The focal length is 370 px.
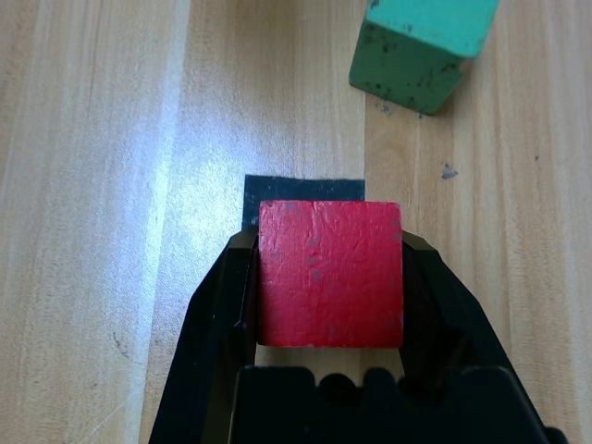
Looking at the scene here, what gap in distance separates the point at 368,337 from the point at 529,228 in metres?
0.088

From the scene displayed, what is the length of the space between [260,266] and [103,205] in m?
0.082

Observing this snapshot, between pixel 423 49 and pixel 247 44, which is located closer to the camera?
pixel 423 49

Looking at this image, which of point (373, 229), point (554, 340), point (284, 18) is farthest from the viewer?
point (284, 18)

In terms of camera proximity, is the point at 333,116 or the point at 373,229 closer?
the point at 373,229

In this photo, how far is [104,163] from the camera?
150mm

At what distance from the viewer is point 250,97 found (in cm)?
15.6

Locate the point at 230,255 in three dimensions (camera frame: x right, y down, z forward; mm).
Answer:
(-17, 9, 100)

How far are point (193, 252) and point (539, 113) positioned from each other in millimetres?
155

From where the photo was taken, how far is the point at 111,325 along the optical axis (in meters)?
0.136

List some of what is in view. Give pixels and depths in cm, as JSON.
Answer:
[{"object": "red block", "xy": [331, 272], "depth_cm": 10.3}]

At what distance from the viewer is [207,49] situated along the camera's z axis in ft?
0.528

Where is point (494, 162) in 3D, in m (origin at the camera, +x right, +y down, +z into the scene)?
(0.083, -0.024, 0.149)

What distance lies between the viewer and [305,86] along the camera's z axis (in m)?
0.157

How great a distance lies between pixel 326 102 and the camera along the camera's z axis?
156mm

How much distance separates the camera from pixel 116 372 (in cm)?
13.2

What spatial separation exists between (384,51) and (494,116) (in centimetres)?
5.7

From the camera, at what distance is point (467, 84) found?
15.6cm
